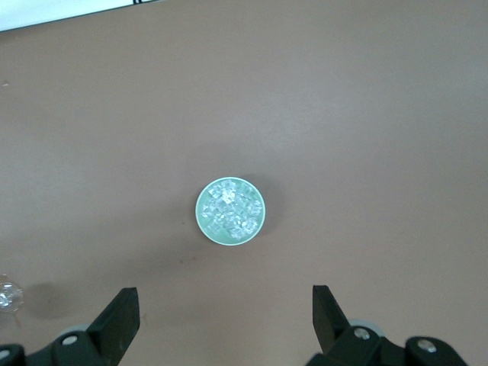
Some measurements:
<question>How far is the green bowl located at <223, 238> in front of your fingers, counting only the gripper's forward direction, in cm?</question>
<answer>Approx. 42.0 cm.</answer>
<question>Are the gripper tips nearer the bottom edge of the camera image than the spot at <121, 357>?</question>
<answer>No.</answer>
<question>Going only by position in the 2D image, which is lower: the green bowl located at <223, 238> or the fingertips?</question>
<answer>The fingertips are lower in the 2D image.</answer>
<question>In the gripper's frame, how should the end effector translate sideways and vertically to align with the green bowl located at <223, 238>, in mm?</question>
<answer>It's 31 mm to the left and 98 mm down in the gripper's frame.</answer>
